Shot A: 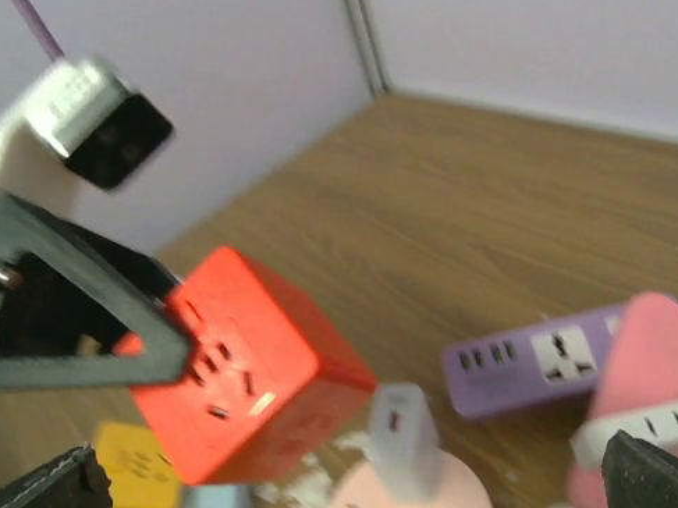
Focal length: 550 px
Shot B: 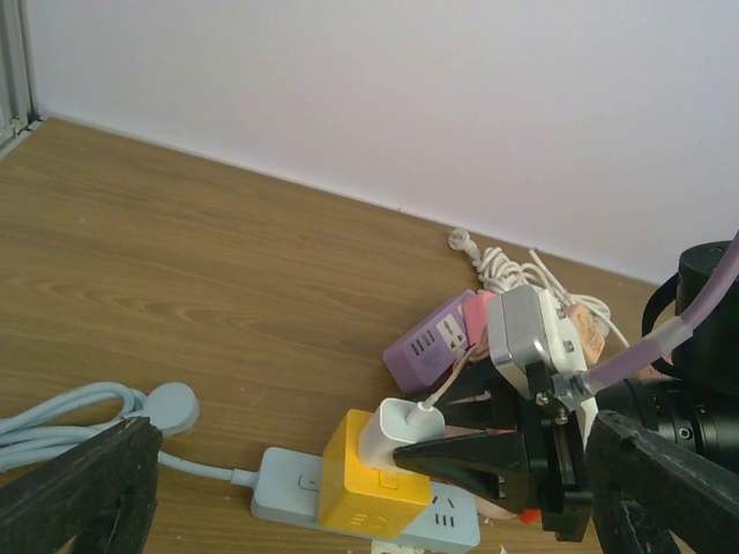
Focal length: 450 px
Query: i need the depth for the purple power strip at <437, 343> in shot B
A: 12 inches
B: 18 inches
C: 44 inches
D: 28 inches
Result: B
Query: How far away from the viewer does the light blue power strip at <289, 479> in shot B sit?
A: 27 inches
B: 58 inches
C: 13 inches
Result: C
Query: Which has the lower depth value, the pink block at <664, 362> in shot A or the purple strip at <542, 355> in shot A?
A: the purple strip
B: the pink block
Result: B
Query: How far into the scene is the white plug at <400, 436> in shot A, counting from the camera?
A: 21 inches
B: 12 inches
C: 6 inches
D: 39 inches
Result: B
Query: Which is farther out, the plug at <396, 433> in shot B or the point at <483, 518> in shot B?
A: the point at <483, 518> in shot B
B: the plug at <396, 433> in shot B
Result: A
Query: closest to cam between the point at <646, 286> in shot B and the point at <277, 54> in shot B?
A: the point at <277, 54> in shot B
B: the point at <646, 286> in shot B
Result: A
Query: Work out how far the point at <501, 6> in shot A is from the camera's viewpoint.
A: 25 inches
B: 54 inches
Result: A
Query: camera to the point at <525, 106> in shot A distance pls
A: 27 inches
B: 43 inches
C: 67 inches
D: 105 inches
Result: A
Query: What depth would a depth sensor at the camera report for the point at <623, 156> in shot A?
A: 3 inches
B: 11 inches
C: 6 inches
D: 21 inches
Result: D
